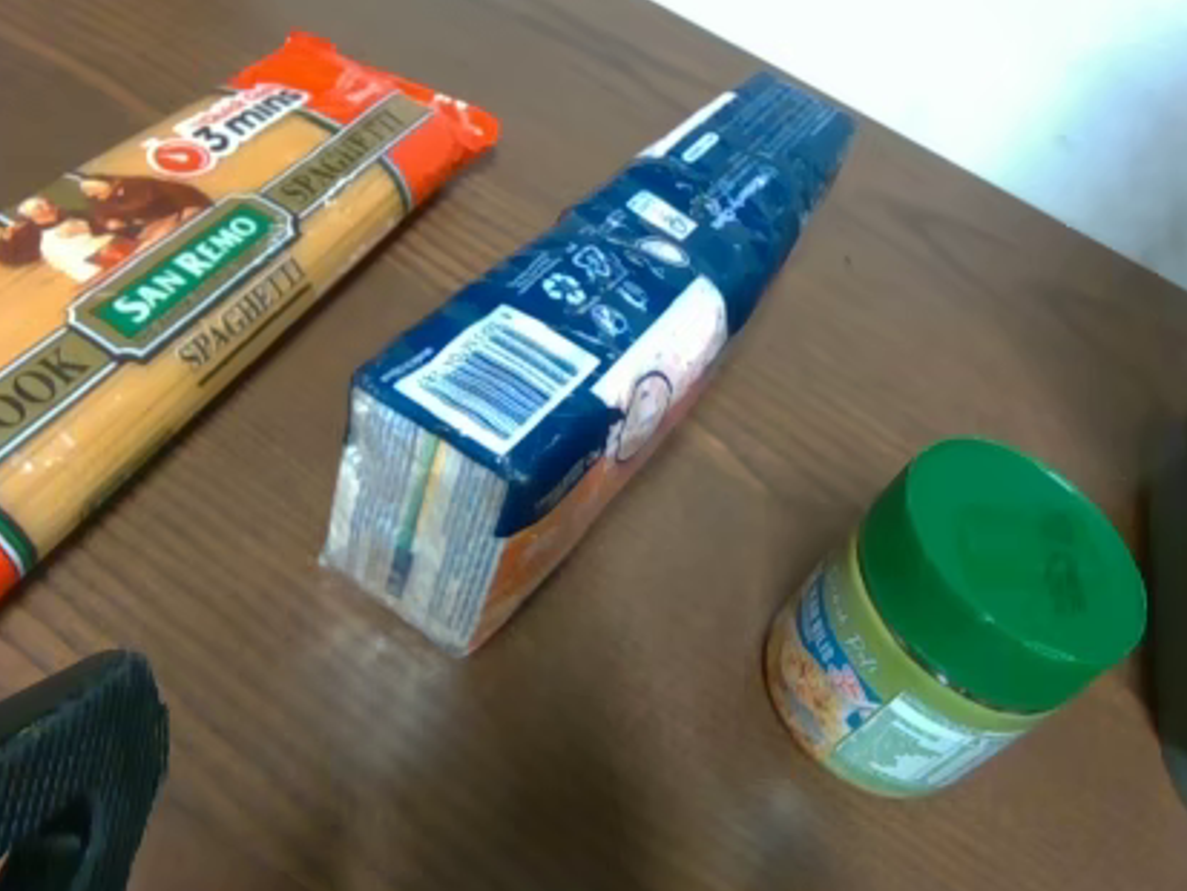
(1) What's the distance to the green-lidded jar at (x=947, y=630) from the camera position?
[A] 21cm
[B] 92cm
[C] 44cm
[D] 190cm
Solution: [A]
(2) How far does the green-lidded jar at (x=947, y=630) extend at its longest?
[A] 10cm
[B] 5cm
Solution: [A]
(3) Would you mind estimating how wide the green-lidded jar at (x=947, y=630) is?
[A] 2cm
[B] 9cm
[C] 4cm
[D] 6cm
Solution: [D]
